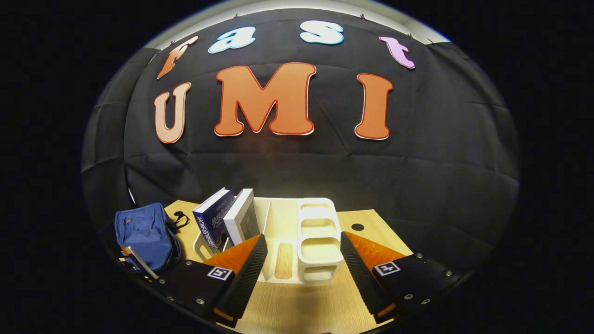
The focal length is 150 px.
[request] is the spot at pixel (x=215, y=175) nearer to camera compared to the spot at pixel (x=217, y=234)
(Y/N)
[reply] N.
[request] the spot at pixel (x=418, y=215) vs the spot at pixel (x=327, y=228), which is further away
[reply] The spot at pixel (x=418, y=215).
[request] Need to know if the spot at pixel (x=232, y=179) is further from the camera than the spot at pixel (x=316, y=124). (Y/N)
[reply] Y.
